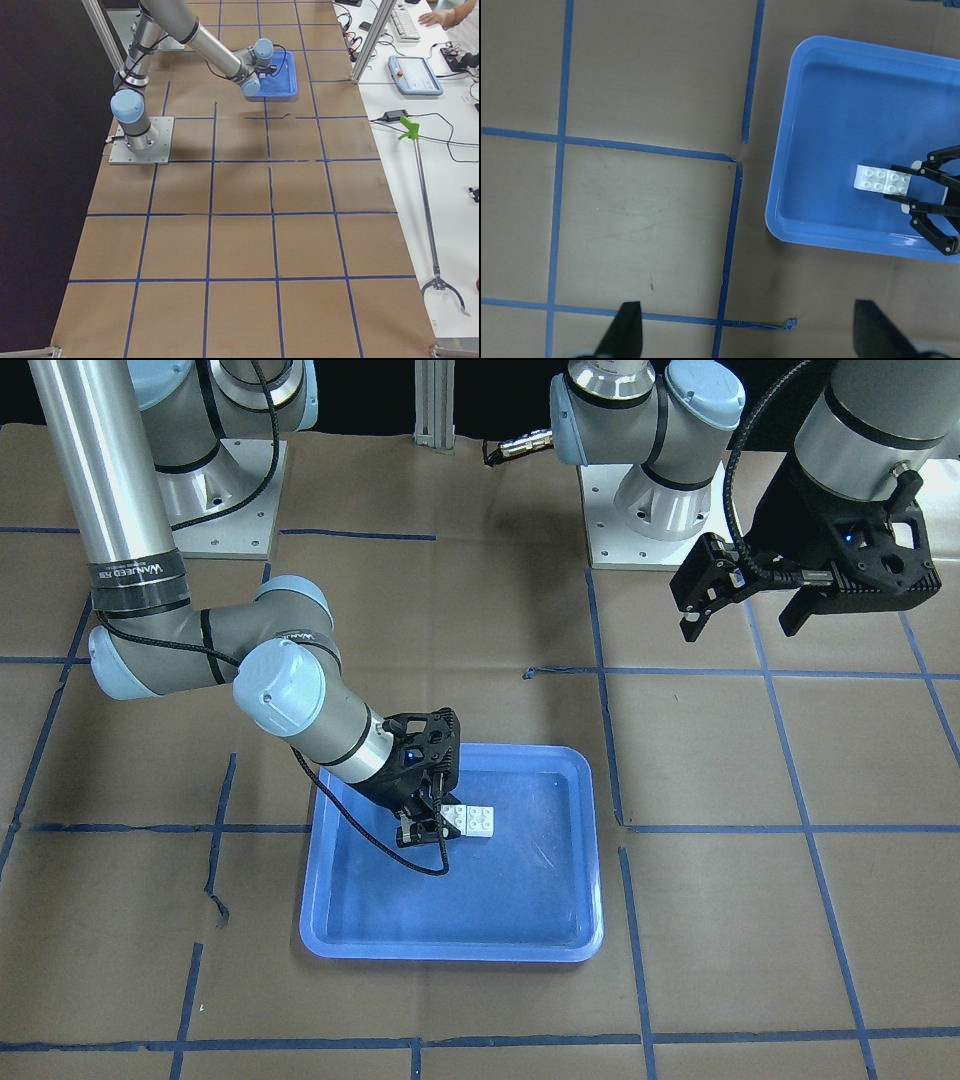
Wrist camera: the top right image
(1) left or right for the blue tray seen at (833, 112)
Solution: right
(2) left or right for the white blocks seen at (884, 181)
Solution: right
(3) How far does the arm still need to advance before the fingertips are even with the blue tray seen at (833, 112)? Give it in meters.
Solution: 0.327
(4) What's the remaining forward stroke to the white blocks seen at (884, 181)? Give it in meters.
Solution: 0.314
